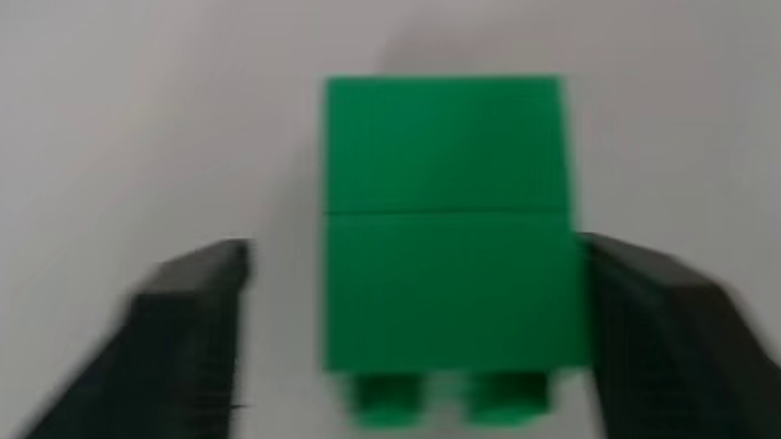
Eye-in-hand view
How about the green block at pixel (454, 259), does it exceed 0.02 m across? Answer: Yes.
